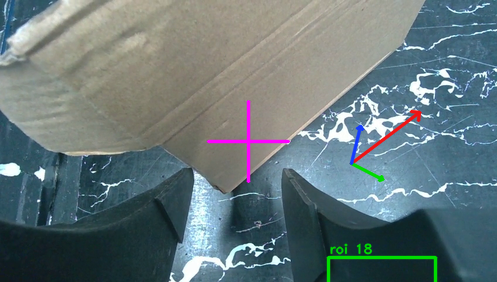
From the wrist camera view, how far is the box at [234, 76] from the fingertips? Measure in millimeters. 61
